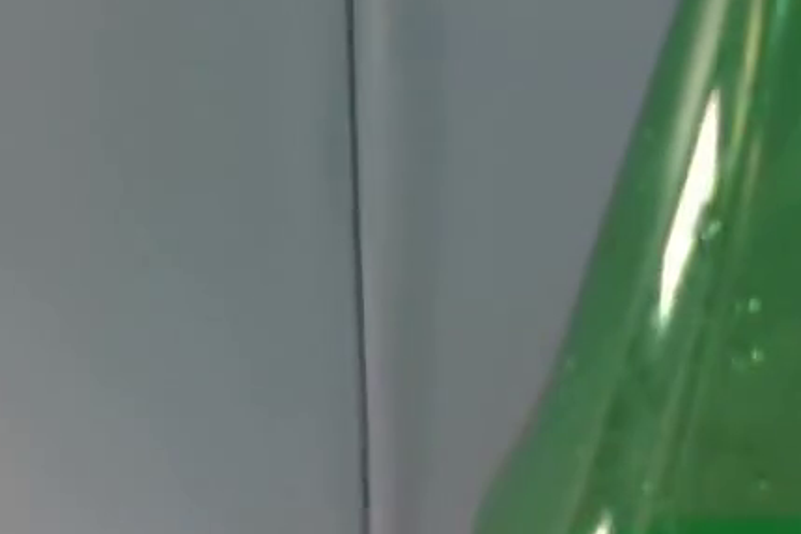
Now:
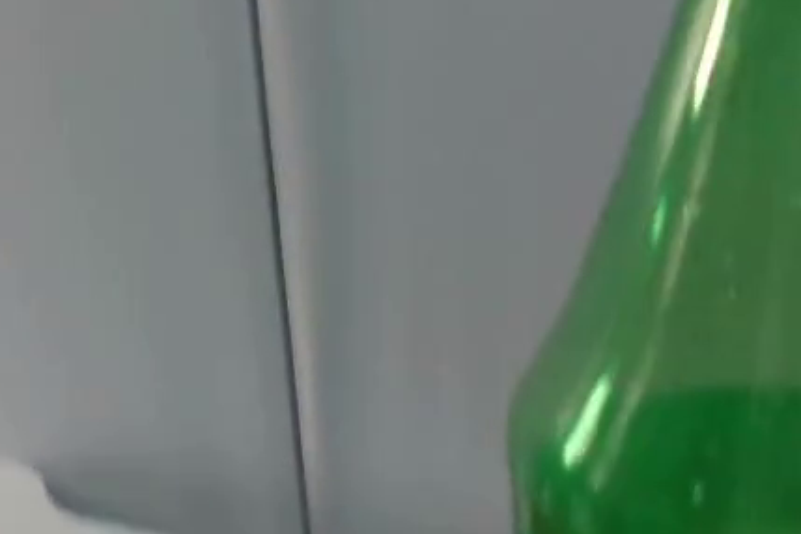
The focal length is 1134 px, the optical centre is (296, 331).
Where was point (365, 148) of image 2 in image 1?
[452, 495]
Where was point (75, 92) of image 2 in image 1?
[249, 413]
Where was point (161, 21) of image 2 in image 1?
[315, 392]
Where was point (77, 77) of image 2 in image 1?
[251, 406]
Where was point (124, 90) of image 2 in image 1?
[284, 421]
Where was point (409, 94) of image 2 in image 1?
[484, 474]
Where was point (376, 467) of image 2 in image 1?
out of view
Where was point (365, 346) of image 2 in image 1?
out of view
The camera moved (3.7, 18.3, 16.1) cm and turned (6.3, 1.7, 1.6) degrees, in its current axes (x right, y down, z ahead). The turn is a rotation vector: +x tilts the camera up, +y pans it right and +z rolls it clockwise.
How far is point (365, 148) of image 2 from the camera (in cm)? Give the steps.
In image 1: (452, 495)
Lens distortion: small
Without the rotation = (452, 495) rotated by (-6.3, -1.7, -1.6) degrees = (427, 620)
Shift in y = 620 - 148 = 472 px
Pixels from centre = 620 - 331 = 289 px
Depth = (focal length · move down - pixels from centre · move ahead) / shift = (1134 · 18.3 - 289 · 16.1) / 472 = (20752.2 - 4652.9) / 472 = 16099.3 / 472 = 34.1 cm
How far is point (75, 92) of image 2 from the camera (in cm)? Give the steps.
In image 1: (249, 413)
Lens distortion: small
Without the rotation = (249, 413) rotated by (-6.3, -1.7, -1.6) degrees = (218, 542)
Shift in y = 542 - 92 = 450 px
Pixels from centre = 542 - 331 = 211 px
Depth = (focal length · move down - pixels from centre · move ahead) / shift = (1134 · 18.3 - 211 · 16.1) / 450 = (20752.2 - 3397.1) / 450 = 17355.1 / 450 = 38.6 cm
